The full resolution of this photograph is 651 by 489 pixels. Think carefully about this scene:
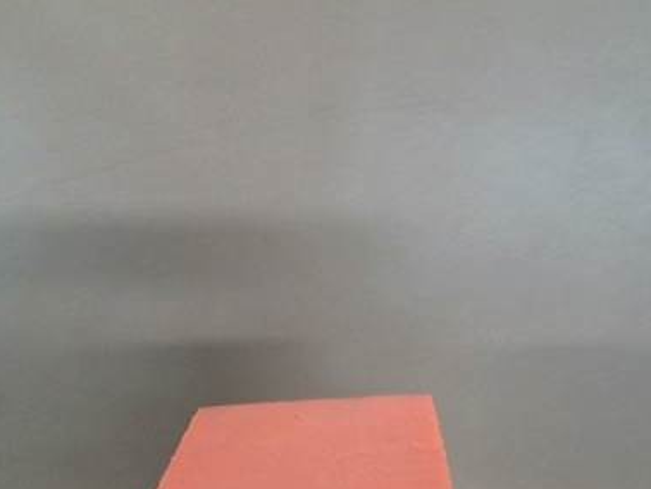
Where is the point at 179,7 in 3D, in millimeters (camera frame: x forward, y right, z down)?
(311, -65, -107)

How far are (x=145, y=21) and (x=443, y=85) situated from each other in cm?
13.8

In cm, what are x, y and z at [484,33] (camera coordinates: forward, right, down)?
(30.6, 7.2, -9.5)

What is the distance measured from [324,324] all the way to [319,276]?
0.023m

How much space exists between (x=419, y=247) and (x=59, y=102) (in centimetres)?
17.9

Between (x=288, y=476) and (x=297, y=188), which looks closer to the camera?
(x=288, y=476)

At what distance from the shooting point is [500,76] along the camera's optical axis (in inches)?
12.05

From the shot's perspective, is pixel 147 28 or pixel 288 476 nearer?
pixel 288 476

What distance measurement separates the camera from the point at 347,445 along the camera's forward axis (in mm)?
149

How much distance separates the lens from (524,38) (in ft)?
1.000

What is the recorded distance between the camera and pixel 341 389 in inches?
12.43

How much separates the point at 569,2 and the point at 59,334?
28.2cm

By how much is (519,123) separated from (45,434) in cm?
27.0

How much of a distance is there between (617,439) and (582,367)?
4.0 centimetres

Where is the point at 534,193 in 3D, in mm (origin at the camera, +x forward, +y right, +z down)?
(308, 97, -23)

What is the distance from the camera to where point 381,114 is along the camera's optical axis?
30.9 centimetres

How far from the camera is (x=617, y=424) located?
1.019 ft

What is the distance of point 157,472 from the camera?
1.054 feet

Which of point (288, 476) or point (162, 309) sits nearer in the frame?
point (288, 476)

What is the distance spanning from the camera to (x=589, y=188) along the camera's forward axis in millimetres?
306

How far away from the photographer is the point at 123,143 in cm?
31.5
